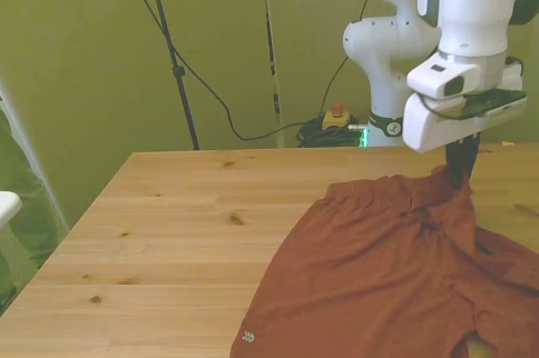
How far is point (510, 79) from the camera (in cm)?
60.3
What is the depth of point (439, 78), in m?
0.537
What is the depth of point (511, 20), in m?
0.603
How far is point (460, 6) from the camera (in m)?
0.505
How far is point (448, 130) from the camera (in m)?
0.587
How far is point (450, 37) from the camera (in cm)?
53.7
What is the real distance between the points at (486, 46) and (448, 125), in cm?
11.0
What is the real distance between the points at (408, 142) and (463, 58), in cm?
12.6
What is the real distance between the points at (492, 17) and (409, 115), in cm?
14.9
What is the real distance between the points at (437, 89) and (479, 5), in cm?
10.4
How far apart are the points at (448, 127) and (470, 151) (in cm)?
8.1
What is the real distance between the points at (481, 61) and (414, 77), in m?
0.082
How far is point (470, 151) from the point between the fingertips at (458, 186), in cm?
6.6
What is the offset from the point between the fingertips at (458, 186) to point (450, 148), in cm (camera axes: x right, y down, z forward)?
-2.6, -5.6, -4.9
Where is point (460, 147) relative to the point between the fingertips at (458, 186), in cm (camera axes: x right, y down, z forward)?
-1.4, -5.7, -5.6
